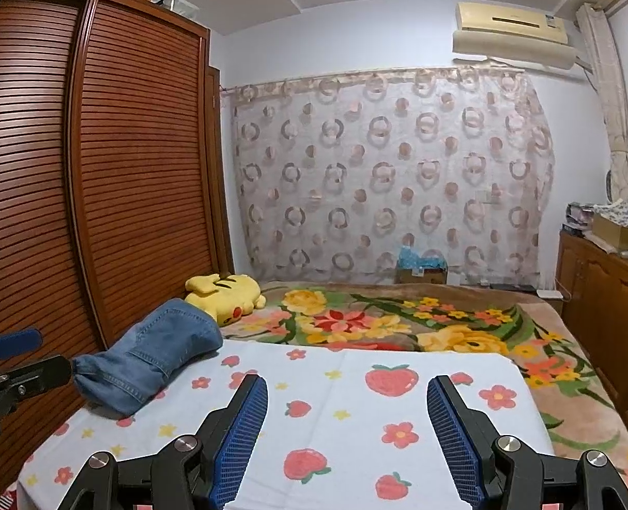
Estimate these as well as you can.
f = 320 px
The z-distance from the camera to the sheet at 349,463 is 0.33 m.
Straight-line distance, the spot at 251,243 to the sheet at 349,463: 2.21 m.
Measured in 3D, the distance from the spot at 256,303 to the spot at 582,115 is 2.31 m.
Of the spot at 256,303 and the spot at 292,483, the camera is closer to the spot at 292,483.
